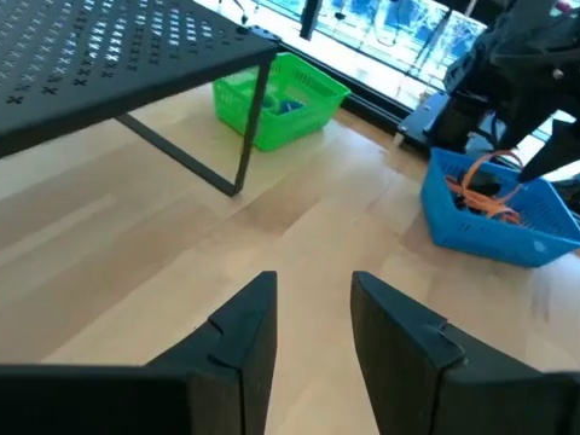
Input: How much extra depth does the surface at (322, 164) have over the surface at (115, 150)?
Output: 83 millimeters.
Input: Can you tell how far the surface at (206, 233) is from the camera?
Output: 348 millimeters.
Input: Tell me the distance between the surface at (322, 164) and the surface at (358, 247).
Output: 130 millimeters.
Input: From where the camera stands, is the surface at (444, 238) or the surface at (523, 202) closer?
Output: The surface at (444, 238).
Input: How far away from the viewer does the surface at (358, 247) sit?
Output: 389 millimeters.
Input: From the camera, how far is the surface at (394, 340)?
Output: 75 millimeters.
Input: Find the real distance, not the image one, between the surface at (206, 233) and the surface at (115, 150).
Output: 140 millimeters.
